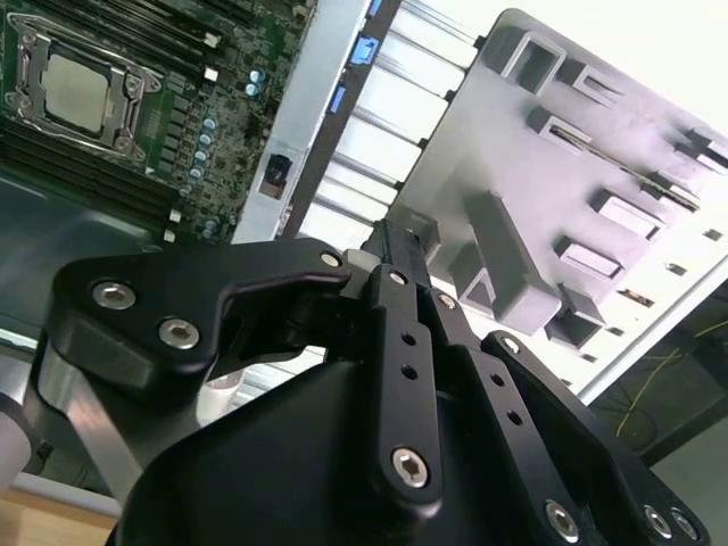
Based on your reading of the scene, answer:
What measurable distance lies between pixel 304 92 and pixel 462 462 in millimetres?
143

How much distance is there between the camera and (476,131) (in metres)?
0.339

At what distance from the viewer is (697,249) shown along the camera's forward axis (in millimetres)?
390

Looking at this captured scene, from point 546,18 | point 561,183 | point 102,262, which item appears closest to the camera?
point 102,262

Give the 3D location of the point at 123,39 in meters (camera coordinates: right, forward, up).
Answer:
(-0.161, 0.299, 0.155)

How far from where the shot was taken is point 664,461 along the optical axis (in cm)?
176.5

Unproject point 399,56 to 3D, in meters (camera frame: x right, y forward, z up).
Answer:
(0.027, 0.317, 0.151)

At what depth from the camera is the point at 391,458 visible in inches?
2.56

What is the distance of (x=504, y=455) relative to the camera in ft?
0.246

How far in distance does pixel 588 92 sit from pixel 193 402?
31.9 centimetres

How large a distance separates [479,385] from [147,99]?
32.5 centimetres

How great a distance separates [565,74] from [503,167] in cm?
7.7

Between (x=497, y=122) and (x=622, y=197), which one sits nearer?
(x=497, y=122)

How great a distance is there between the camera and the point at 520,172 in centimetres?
35.3

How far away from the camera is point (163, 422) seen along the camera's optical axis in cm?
7.1

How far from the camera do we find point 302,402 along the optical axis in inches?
3.03

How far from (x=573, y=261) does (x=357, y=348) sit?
0.330 metres

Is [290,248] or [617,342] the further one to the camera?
[617,342]

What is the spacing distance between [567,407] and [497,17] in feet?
0.941

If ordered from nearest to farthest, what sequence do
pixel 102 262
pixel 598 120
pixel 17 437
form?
1. pixel 102 262
2. pixel 598 120
3. pixel 17 437

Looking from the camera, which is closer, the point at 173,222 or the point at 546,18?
the point at 546,18

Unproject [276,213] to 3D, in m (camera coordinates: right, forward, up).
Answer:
(-0.038, 0.200, 0.025)

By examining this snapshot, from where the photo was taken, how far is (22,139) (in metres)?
0.337
